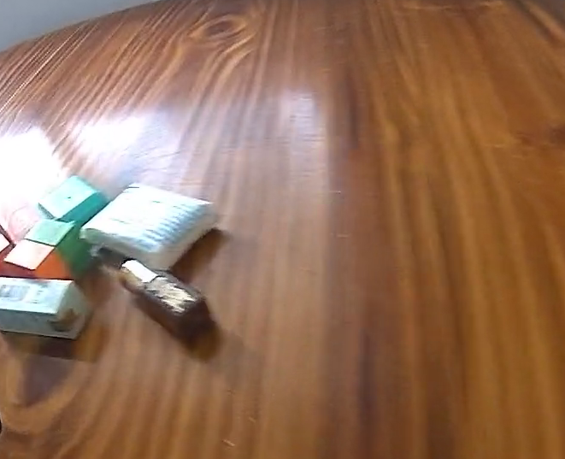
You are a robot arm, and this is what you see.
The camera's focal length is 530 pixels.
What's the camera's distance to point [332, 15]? From where the picture was taken, point [332, 15] is about 54.1 cm away.
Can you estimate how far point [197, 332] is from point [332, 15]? The actual distance between point [332, 15] and point [197, 332] is close to 42.1 cm.
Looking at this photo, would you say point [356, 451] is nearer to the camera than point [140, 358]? Yes.
